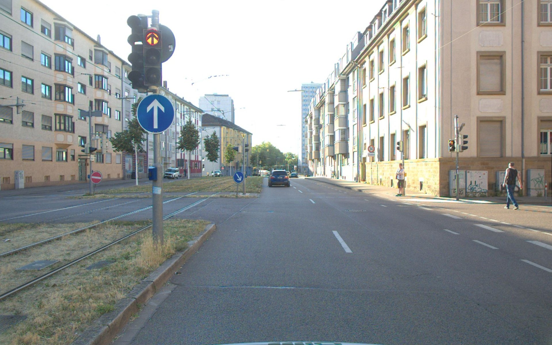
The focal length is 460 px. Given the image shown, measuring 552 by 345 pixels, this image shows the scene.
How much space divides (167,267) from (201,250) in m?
1.94

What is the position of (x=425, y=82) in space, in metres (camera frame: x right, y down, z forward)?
(8.59, -4.94, 27.44)

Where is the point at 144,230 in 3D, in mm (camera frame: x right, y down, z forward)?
(-3197, 1351, 10883)

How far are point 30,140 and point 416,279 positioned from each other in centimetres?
4108

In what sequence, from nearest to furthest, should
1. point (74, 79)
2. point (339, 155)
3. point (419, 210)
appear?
point (419, 210), point (74, 79), point (339, 155)

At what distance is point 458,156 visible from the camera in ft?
76.5

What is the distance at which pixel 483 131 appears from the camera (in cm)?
2545

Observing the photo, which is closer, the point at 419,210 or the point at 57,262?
the point at 57,262

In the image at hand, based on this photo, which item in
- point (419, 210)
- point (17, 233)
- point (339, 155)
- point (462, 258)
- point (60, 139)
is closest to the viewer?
point (462, 258)

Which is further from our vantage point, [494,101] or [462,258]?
[494,101]

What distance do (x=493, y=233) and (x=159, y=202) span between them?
13700 mm

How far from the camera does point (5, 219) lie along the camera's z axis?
45.3ft

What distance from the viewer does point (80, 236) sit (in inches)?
405

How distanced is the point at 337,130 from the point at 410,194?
29.6 m

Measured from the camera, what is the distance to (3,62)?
1424 inches

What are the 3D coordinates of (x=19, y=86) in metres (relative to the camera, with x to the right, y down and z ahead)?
(-21.60, -6.57, 38.45)

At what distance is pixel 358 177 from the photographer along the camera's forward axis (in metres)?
46.3

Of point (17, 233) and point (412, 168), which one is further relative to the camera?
point (412, 168)

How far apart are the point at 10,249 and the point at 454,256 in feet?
27.1

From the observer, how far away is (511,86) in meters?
25.2

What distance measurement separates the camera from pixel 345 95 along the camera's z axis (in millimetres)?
53719

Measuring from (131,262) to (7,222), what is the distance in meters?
8.01

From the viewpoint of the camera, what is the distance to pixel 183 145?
6003cm
